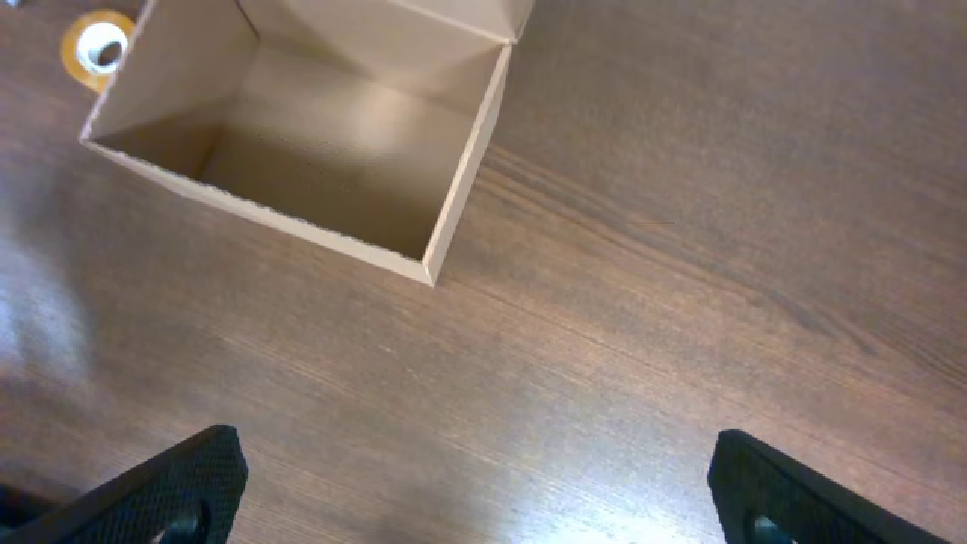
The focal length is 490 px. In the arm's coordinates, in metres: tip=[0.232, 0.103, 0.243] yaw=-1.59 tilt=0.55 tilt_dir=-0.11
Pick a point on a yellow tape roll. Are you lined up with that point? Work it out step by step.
Yellow tape roll: at (98, 35)
Going straight down, the gripper lands at: (460, 361)
Offset right in the image ≈ -0.259 m
Offset up in the image ≈ 0.225 m
Image right, in the arm's axes = (cos(yaw), sin(yaw)) = (cos(-1.59), sin(-1.59)) = (-0.019, -1.000)
Image up, in the arm's axes = (-sin(yaw), cos(yaw)) = (1.000, -0.019)
Move = offset right * image right + offset up * image up = -0.259 * (-0.019, -1.000) + 0.225 * (1.000, -0.019) = (0.230, 0.255) m
Goal = tip + move = (0.232, 0.103) + (0.230, 0.255) = (0.462, 0.358) m
Length of the move = sqrt(0.230^2 + 0.255^2) = 0.343 m
Lined up (within 0.02 m)? 0.343 >= 0.02, so no
